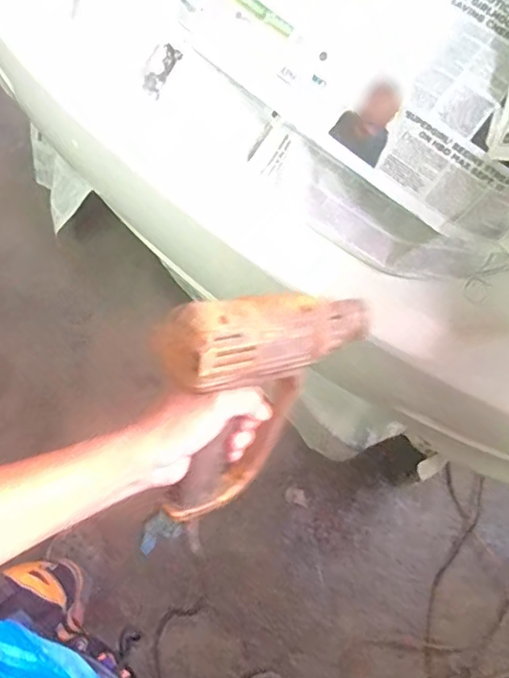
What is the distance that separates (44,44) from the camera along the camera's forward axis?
0.986 m

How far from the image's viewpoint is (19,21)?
1007mm

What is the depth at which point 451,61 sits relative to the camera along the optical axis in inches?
27.40

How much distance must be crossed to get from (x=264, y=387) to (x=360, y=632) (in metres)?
0.984

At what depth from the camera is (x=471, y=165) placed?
70.2 cm

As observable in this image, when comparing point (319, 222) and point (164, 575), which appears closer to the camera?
point (319, 222)

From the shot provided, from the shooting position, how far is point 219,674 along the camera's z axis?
1.215 m

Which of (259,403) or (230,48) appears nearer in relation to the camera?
(259,403)

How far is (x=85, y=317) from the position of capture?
1.423 m

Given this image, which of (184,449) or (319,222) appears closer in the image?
(184,449)

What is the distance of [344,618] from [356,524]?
0.204 m

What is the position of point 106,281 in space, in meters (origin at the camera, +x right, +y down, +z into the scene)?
(-0.373, -0.146, 1.415)

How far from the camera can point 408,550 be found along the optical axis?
1332 millimetres

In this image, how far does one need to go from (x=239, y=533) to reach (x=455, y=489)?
53.1 centimetres

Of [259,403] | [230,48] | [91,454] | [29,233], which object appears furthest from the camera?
[29,233]

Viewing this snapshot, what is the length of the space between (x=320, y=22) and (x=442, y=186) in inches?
11.03

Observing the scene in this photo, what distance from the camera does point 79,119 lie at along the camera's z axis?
99.4 centimetres

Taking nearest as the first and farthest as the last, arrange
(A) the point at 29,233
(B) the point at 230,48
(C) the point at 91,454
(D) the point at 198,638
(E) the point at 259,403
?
(C) the point at 91,454 < (E) the point at 259,403 < (B) the point at 230,48 < (D) the point at 198,638 < (A) the point at 29,233

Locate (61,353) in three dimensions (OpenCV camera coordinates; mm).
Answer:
(-481, 36, 1416)

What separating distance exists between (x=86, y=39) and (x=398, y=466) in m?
1.117

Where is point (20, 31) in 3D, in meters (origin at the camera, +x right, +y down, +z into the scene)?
(-0.429, -0.565, 1.018)

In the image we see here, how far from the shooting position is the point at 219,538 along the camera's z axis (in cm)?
130.8

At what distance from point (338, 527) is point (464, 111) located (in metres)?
0.990
